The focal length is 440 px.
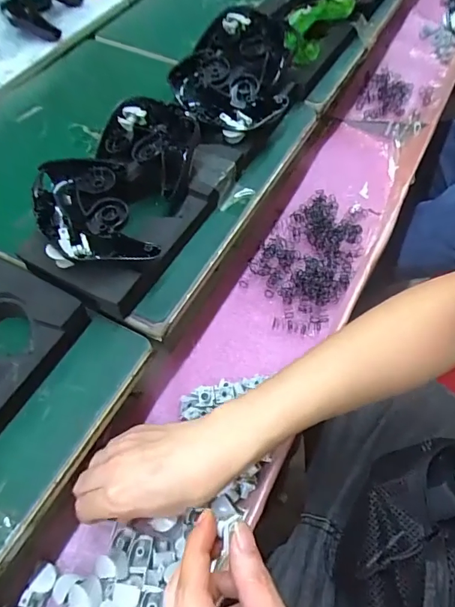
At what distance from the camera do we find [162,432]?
373 mm

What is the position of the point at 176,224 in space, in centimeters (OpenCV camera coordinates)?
(-5.4, -8.4, 46.6)

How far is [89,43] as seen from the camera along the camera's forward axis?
687mm

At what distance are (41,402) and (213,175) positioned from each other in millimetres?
299

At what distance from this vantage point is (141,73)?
2.273ft

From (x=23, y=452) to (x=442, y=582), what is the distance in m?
0.336

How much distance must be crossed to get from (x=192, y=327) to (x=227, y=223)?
13.9 centimetres

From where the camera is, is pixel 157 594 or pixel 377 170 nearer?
pixel 157 594

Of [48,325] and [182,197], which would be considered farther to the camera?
[182,197]

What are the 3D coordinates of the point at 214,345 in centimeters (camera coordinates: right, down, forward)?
(-1.5, 5.0, 52.3)

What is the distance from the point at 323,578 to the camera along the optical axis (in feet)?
1.452

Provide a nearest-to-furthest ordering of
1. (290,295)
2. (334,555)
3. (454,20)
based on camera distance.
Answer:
1. (334,555)
2. (290,295)
3. (454,20)

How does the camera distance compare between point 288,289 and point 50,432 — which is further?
point 288,289

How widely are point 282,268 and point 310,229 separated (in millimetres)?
73

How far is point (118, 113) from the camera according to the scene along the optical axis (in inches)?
20.61

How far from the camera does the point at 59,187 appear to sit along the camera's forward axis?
45.0 centimetres

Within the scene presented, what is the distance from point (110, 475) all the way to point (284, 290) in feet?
0.982

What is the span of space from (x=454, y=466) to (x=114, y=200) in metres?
0.406

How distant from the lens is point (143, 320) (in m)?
0.431

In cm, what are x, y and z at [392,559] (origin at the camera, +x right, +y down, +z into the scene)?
(14.1, 21.8, 37.7)

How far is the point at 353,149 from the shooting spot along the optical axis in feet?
2.265

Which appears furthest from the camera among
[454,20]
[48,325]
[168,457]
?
[454,20]

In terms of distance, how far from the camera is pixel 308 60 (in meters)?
0.622
